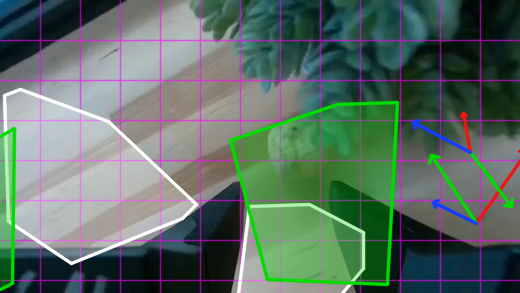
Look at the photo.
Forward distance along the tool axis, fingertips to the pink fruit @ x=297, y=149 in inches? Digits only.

0.7

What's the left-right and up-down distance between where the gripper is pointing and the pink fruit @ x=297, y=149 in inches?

right by 0.2, up by 0.5

